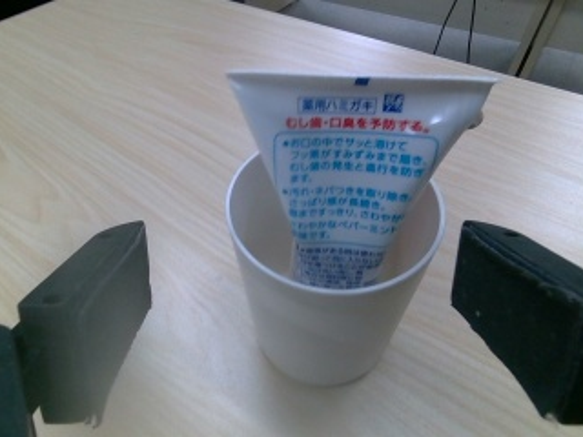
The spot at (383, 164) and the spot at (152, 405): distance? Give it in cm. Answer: roughly 16.4 cm
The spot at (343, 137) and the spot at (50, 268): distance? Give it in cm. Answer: roughly 22.3 cm
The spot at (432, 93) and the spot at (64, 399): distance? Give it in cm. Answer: roughly 9.7 cm
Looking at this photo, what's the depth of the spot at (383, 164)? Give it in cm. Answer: Looks like 10.2 cm.
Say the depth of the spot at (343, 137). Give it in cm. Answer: The camera is 10.2 cm from the spot at (343, 137).
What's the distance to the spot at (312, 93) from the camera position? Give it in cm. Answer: I'd estimate 9.6 cm.
